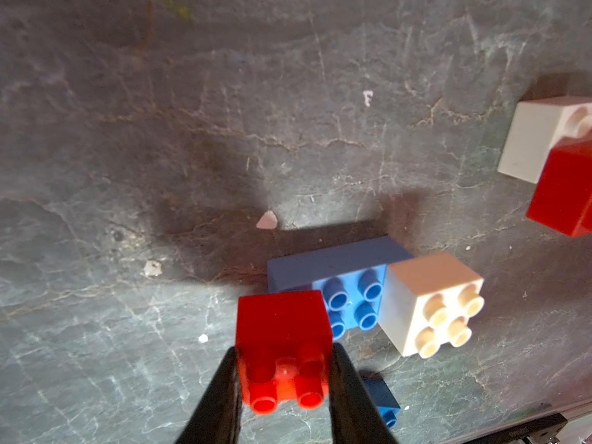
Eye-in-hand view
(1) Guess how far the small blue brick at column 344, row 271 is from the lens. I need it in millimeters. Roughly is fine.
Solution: 109
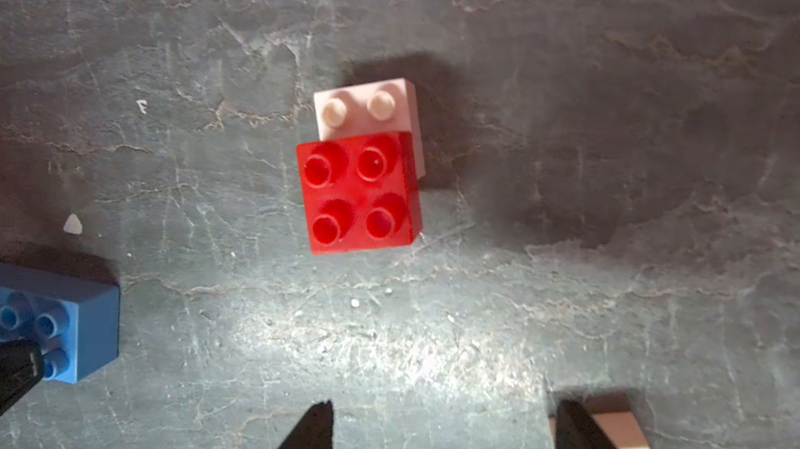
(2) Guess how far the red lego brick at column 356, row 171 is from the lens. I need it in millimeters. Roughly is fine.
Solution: 124
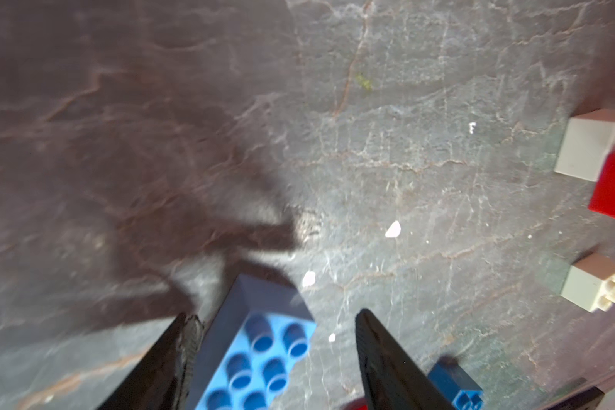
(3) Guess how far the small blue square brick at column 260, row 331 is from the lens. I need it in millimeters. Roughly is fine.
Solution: 89
